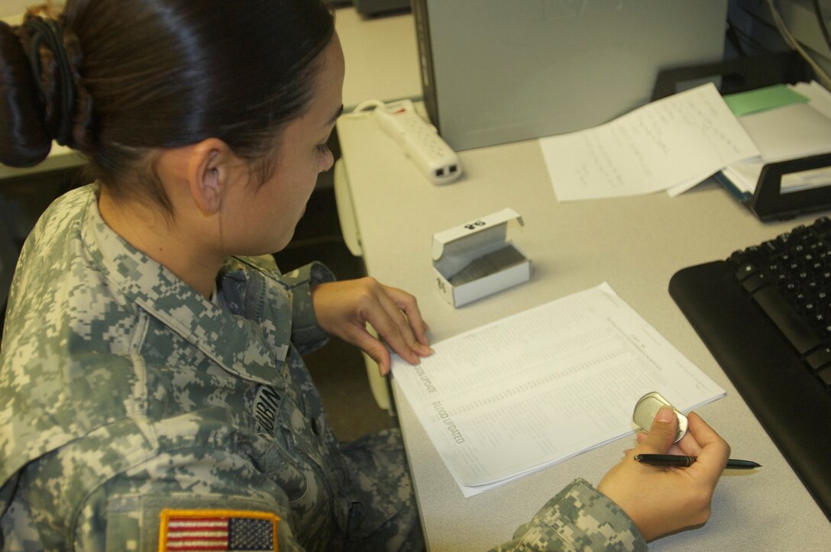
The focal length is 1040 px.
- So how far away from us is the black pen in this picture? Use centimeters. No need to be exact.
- Around 79 cm.
